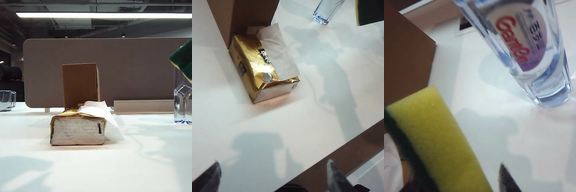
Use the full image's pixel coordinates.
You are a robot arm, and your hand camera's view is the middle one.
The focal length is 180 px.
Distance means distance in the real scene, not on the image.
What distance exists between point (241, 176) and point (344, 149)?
0.253m

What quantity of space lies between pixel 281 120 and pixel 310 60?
0.693 feet

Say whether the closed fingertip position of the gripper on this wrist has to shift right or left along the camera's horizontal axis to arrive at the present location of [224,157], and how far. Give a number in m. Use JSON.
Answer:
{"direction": "left", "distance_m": 0.101}

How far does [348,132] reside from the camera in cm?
44.8

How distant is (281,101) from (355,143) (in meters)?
0.220

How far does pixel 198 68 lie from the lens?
0.369m

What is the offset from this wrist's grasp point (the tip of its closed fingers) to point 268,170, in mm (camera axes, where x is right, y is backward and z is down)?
(-28, -238, 97)

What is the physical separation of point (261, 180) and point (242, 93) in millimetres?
172

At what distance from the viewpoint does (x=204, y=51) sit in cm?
39.2

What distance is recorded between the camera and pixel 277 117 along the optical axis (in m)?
0.388

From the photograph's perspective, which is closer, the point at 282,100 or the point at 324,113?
the point at 282,100

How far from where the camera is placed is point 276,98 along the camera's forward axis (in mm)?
410

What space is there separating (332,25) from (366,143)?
1.353ft

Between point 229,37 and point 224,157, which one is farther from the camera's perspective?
point 229,37

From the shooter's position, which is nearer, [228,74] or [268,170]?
[268,170]

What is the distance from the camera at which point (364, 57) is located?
2.064 ft

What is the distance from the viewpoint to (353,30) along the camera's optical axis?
2.232ft

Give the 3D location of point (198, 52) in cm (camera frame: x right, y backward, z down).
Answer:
(-18.7, -38.6, -9.2)

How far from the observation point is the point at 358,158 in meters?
0.449

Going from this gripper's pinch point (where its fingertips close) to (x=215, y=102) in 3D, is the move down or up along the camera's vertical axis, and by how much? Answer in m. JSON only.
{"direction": "up", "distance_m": 0.026}

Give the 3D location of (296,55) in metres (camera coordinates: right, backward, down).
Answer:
(0.023, -0.499, -0.112)

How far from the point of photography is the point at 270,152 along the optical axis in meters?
0.349

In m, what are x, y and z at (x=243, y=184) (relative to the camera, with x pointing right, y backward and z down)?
(-0.074, -0.306, 0.149)

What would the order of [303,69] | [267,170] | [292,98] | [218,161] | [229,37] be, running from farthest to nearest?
[303,69] > [292,98] > [229,37] > [267,170] > [218,161]

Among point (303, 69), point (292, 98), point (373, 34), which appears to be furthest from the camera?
point (373, 34)

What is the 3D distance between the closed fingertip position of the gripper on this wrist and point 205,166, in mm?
250

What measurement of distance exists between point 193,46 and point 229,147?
8.94 inches
